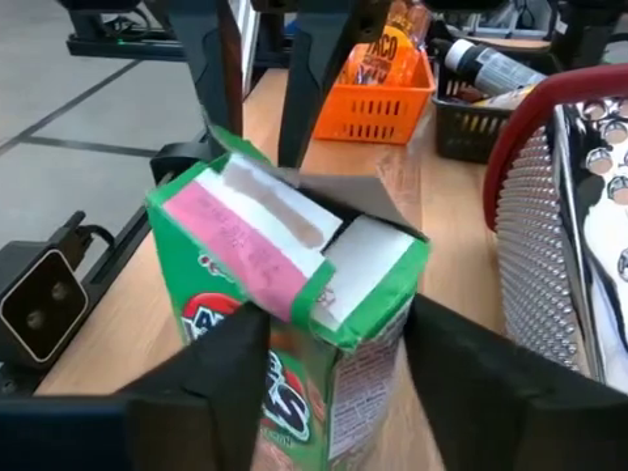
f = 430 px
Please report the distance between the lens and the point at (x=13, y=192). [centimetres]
178.5 centimetres

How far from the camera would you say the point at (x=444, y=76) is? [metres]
0.424 metres

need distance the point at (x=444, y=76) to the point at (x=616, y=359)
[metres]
0.356 metres

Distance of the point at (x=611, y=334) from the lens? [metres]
0.133 metres

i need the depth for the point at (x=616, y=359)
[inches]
5.0 inches

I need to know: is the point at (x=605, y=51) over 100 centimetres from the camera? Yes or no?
no

